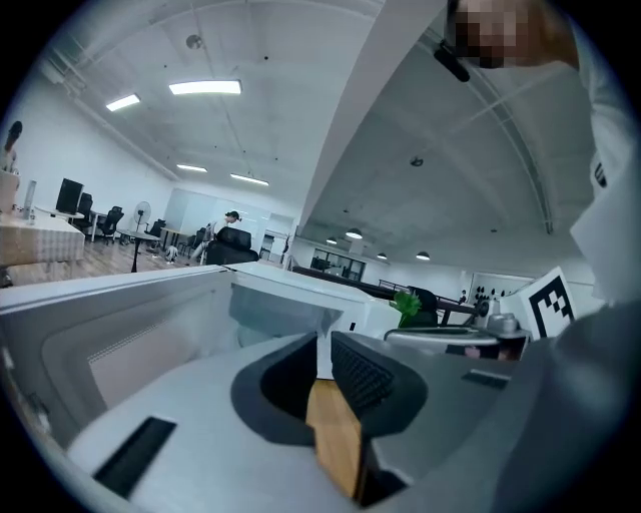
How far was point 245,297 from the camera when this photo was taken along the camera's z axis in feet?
1.654

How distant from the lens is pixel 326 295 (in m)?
0.334

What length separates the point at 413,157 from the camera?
5.798 ft

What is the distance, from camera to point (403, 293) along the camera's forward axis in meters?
0.621

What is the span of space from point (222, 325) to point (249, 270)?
14.9 centimetres

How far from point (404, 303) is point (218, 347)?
689mm

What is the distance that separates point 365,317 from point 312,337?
0.272 metres

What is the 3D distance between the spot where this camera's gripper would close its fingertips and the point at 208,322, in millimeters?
280

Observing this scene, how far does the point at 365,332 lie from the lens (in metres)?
0.325

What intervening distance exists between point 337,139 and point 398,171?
1584 millimetres

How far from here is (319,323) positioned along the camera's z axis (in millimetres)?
546

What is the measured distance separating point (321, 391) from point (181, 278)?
39.3cm

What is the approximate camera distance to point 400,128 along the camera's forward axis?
140.4 cm

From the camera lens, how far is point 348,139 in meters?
1.089

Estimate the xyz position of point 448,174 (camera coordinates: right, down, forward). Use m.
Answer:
(2.022, -1.317, 1.793)

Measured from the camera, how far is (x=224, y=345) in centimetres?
31.4

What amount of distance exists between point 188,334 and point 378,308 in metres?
0.377

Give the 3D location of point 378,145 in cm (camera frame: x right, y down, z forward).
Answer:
(80.8, -157.9, 176.6)

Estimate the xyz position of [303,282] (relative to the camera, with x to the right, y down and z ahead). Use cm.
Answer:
(-4.5, 6.5, 39.7)
